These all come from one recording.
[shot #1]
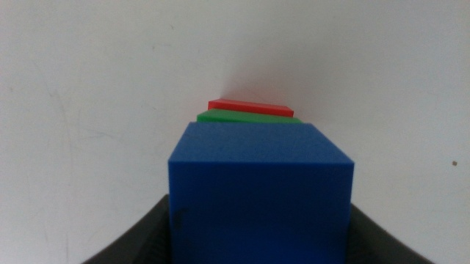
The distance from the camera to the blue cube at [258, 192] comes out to 85 mm.
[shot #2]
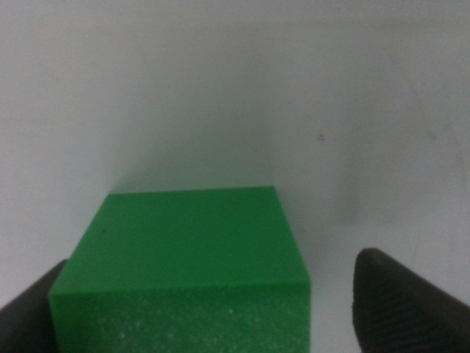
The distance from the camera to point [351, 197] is 133 mm.
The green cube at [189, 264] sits 91 mm from the camera.
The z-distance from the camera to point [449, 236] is 138 mm.
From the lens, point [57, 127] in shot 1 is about 242 mm away.
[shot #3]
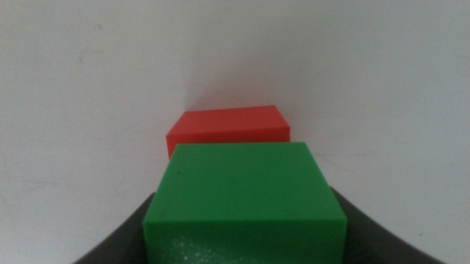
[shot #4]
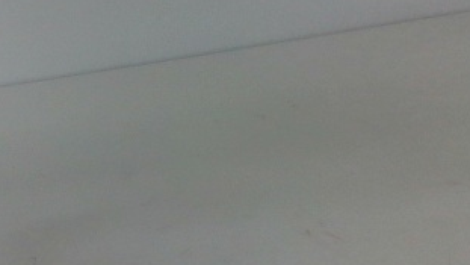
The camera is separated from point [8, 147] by 649 mm.
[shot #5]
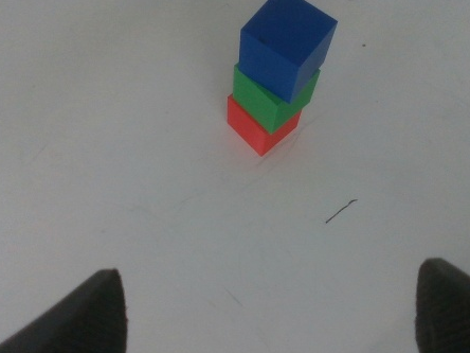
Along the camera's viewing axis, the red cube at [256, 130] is 405 mm out.
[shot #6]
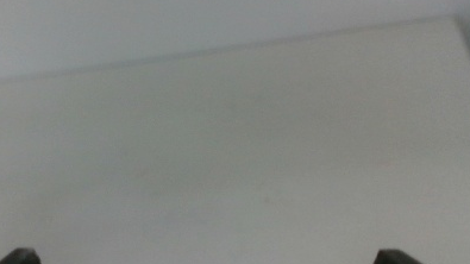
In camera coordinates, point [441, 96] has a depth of 588 mm.
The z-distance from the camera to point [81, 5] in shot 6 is 609 mm.
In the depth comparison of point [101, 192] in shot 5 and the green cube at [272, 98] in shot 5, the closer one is the green cube at [272, 98] in shot 5.
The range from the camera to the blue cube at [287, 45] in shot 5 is 327 mm.
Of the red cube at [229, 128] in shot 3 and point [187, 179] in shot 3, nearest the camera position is point [187, 179] in shot 3.
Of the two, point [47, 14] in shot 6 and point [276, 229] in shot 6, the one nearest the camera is point [276, 229] in shot 6.
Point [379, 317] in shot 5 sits 397 mm from the camera.
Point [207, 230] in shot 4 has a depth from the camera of 550 mm.
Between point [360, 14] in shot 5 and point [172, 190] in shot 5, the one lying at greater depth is point [360, 14] in shot 5.
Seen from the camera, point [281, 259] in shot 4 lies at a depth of 522 mm.
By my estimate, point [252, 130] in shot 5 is 418 mm from the camera.
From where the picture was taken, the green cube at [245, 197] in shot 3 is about 99 mm away.
